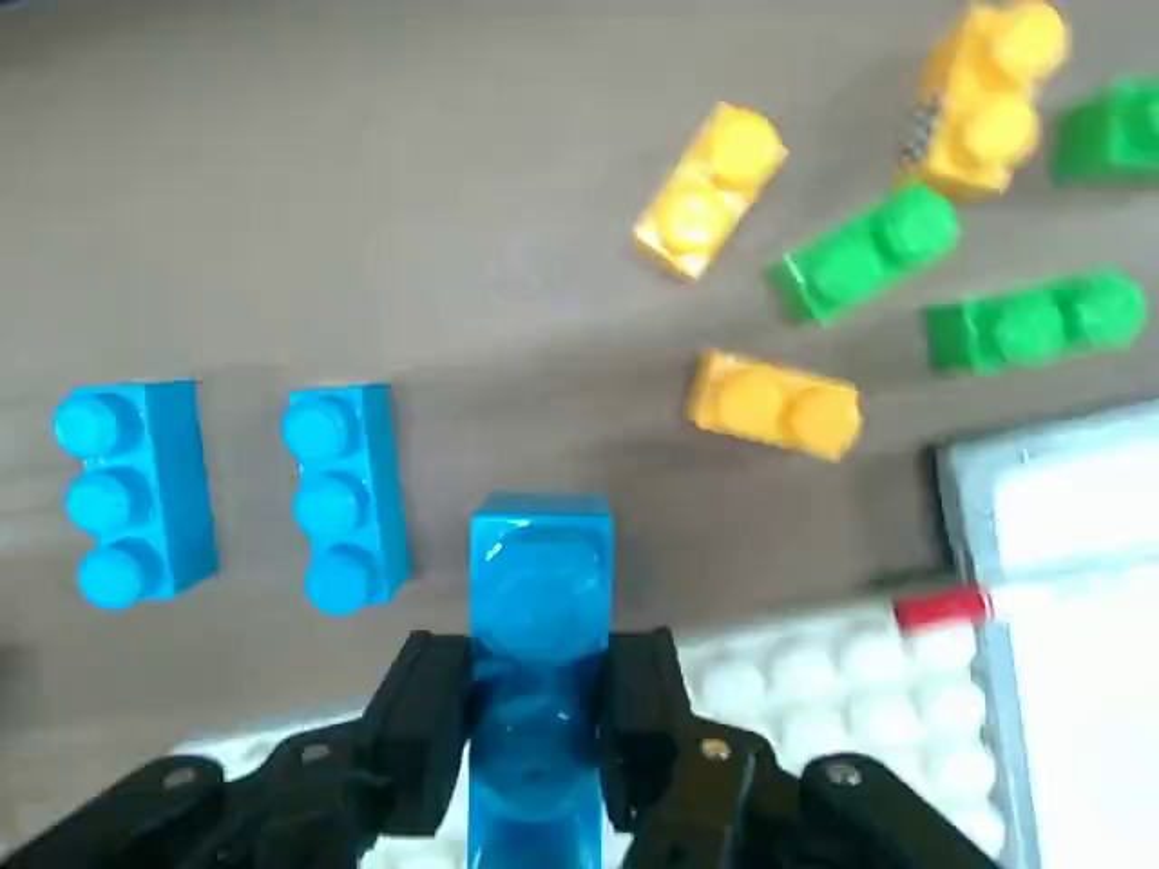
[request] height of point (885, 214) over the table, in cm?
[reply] 4.7 cm
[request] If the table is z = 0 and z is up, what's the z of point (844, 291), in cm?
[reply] 5.3 cm
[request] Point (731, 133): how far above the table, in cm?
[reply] 5.5 cm
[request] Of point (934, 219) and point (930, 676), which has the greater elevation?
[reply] point (934, 219)
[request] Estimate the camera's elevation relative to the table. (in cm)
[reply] 32.7 cm
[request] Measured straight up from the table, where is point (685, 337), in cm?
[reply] 0.0 cm
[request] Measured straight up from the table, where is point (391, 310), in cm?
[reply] 0.0 cm
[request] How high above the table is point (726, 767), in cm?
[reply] 23.7 cm
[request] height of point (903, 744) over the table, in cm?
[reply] 3.4 cm
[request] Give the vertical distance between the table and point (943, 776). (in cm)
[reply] 3.6 cm
